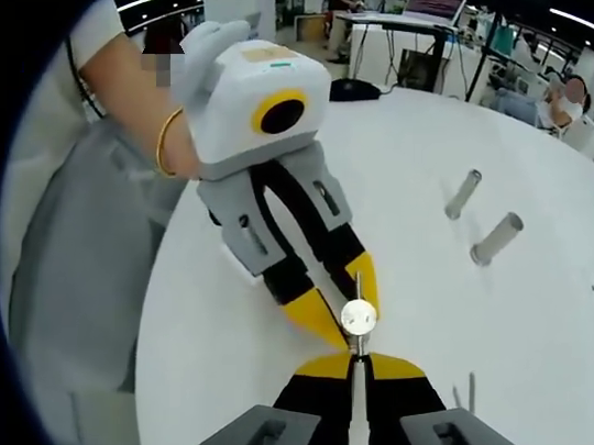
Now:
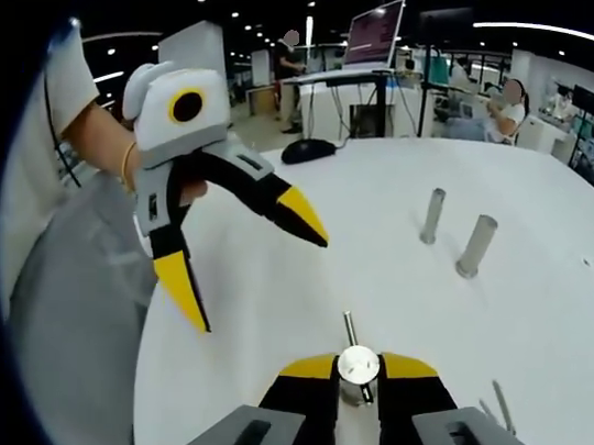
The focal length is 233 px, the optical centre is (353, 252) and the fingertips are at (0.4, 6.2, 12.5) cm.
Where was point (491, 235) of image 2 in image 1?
[513, 235]
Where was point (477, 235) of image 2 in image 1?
[500, 231]
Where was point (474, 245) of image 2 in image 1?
[494, 238]
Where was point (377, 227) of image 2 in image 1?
[405, 190]
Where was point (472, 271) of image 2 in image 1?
[485, 261]
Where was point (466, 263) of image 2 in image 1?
[482, 251]
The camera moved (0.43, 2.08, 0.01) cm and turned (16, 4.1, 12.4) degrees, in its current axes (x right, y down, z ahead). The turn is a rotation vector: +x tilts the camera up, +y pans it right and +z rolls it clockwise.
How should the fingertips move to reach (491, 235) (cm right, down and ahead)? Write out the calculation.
In image 1: (513, 235)
Lens distortion: too large to triangulate
Estimated depth ≈ 17.8 cm
Right of the camera ≈ 12.1 cm
Down from the camera ≈ -1.5 cm
From the fingertips = (right, down, depth) - fingertips = (12.1, -1.5, 17.8) - (0.4, 6.2, 12.5) = (11.7, -7.7, 5.3) cm
Between the fingers? no
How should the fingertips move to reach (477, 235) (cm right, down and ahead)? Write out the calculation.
In image 1: (500, 231)
Lens distortion: too large to triangulate
Estimated depth ≈ 18.6 cm
Right of the camera ≈ 11.1 cm
Down from the camera ≈ -1.5 cm
From the fingertips = (right, down, depth) - fingertips = (11.1, -1.5, 18.6) - (0.4, 6.2, 12.5) = (10.7, -7.7, 6.1) cm
Between the fingers? no
